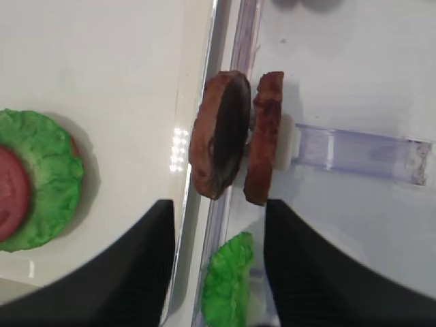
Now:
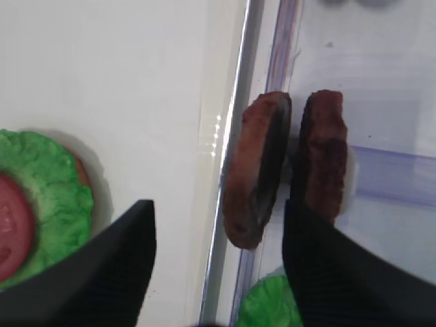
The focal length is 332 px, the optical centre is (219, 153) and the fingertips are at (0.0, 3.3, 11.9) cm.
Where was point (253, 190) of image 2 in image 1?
[211, 140]
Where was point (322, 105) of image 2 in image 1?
[266, 79]
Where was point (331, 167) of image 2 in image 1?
[268, 119]
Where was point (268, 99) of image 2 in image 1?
[225, 74]
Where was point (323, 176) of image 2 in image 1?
[263, 126]
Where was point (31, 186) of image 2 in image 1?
[29, 158]
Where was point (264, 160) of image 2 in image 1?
[220, 118]
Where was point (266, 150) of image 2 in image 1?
[222, 111]
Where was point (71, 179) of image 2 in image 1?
[64, 151]
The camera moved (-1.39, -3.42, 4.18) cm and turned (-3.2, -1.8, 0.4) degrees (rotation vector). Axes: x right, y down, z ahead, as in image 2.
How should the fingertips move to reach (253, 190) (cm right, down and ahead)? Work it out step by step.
In image 1: (211, 140)
Lens distortion: small
With the camera's turn undone = (211, 140) rotated by (3.2, 1.8, -0.4) degrees = (221, 121)
Shift in y = 121 - 190 = -69 px
Pixels from centre = 121 - 153 = -32 px
Depth = (focal length * move down - pixels from centre * move ahead) / shift = (332 * (-3.42) - (-32) * 4.18) / (-69) = (-1135.44 - (-133.76)) / (-69) = -1001.68 / (-69) = 14.5 cm
Right of the camera = (x - centre x) * depth / focal length = (253 - 219) * 14.5 / 332 = 1.5 cm
Down from the camera = (y - centre y) * depth / focal length = (190 - 153) * 14.5 / 332 = 1.6 cm
Offset = (right, down, depth) - fingertips = (1.5, 1.6, 14.5) - (0.0, 3.3, 11.9) = (1.5, -1.7, 2.6) cm
Would the fingertips close on that exact spot? no
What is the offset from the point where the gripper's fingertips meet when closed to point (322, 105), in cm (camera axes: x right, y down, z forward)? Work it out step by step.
In image 1: (266, 79)
Lens distortion: small
With the camera's turn undone = (266, 79) rotated by (3.2, 1.8, -0.4) degrees = (277, 58)
Shift in y = 58 - 105 = -47 px
Pixels from centre = 58 - 153 = -95 px
Depth = (focal length * move down - pixels from centre * move ahead) / shift = (332 * (-3.42) - (-95) * 4.18) / (-47) = (-1135.44 - (-397.1)) / (-47) = -738.34 / (-47) = 15.7 cm
Right of the camera = (x - centre x) * depth / focal length = (322 - 219) * 15.7 / 332 = 4.9 cm
Down from the camera = (y - centre y) * depth / focal length = (105 - 153) * 15.7 / 332 = -2.3 cm
Offset = (right, down, depth) - fingertips = (4.9, -2.3, 15.7) - (0.0, 3.3, 11.9) = (4.9, -5.6, 3.8) cm
Would the fingertips close on that exact spot? no
